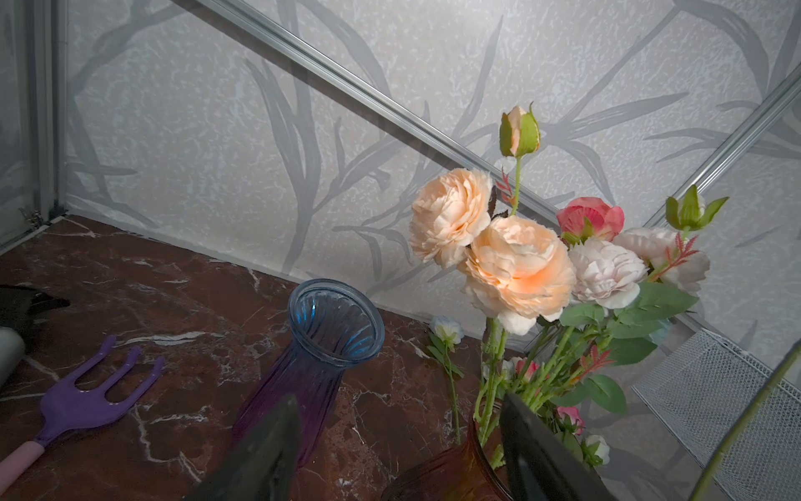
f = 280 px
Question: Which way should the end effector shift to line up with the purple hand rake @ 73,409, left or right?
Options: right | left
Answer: left

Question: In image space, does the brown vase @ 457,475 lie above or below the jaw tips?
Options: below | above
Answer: below

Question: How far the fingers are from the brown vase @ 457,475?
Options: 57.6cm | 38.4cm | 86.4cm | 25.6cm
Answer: 25.6cm

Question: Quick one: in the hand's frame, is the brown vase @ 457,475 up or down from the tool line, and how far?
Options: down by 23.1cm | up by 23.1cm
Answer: down by 23.1cm

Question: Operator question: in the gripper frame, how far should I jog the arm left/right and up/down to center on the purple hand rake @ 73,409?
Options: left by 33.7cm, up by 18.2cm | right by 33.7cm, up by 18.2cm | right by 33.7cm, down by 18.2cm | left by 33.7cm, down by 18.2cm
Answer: left by 33.7cm, down by 18.2cm

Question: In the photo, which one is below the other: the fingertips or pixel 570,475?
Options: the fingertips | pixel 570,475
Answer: pixel 570,475

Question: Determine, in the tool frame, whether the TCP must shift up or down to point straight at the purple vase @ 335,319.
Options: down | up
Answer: down

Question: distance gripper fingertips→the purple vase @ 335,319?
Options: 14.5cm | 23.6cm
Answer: 23.6cm

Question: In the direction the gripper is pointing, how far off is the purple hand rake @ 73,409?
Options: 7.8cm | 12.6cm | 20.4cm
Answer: 12.6cm

